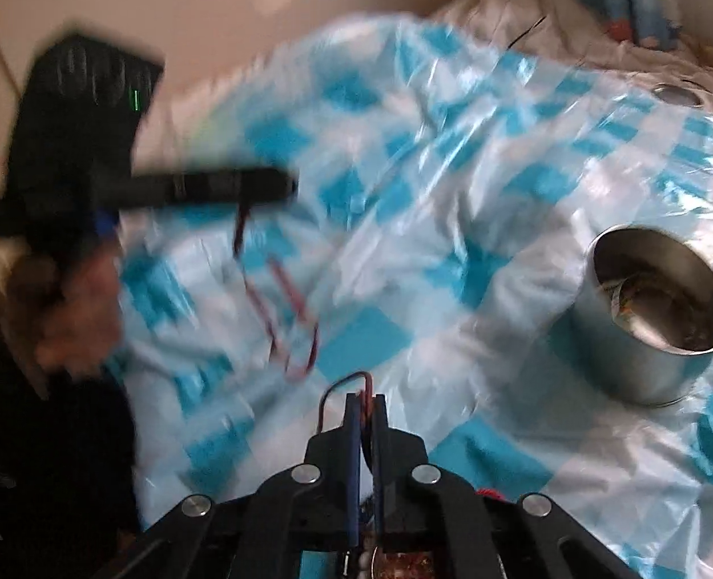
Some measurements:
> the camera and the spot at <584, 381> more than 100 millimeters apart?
Yes
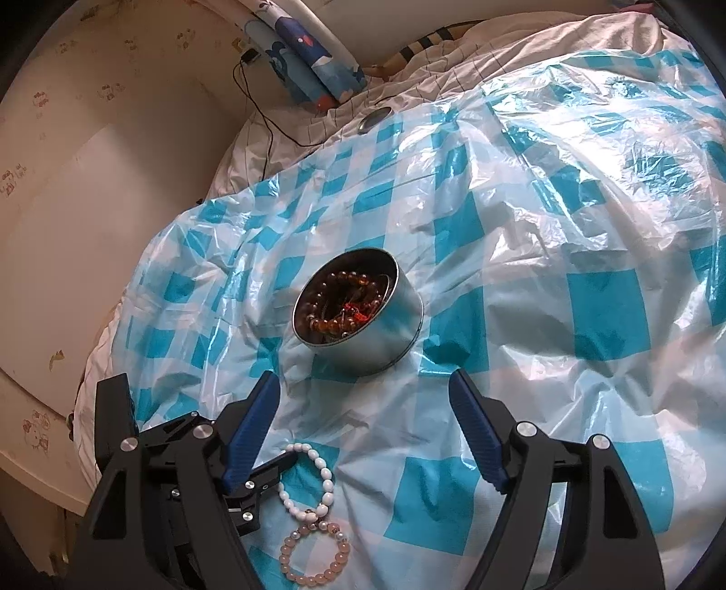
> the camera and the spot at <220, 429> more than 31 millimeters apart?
Yes
